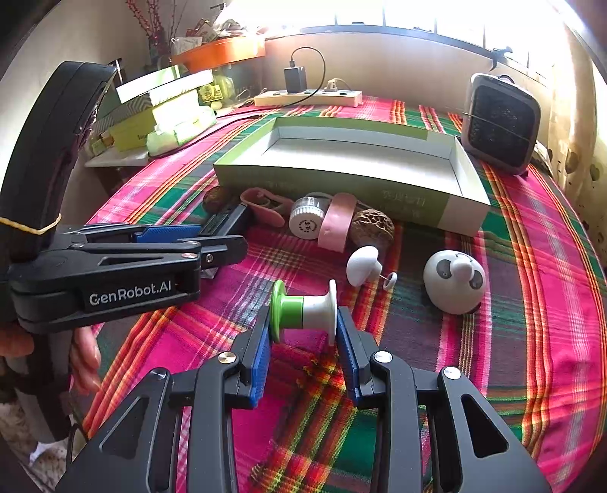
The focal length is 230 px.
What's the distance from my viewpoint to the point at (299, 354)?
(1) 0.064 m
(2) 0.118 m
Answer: 2
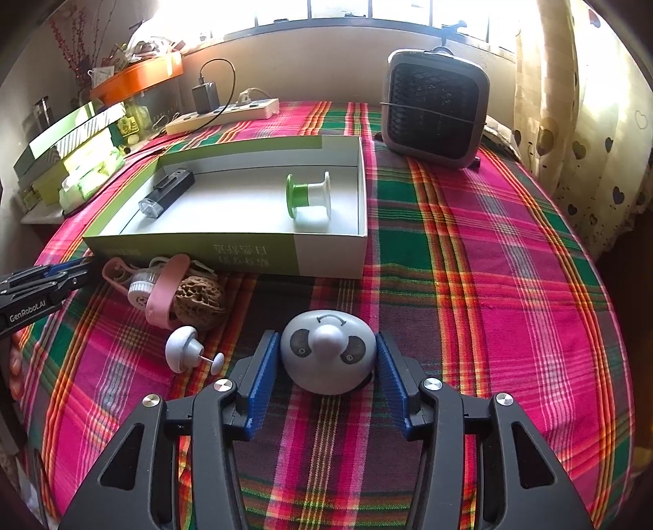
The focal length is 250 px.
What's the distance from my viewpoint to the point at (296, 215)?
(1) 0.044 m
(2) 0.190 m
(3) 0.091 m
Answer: 2
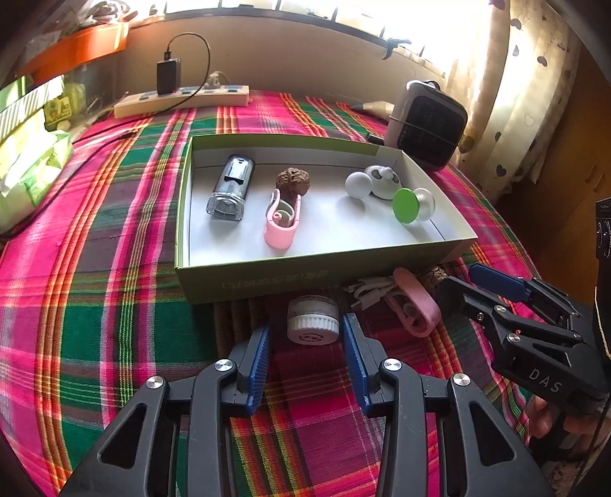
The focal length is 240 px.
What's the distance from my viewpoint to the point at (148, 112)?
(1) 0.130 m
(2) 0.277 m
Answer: 2
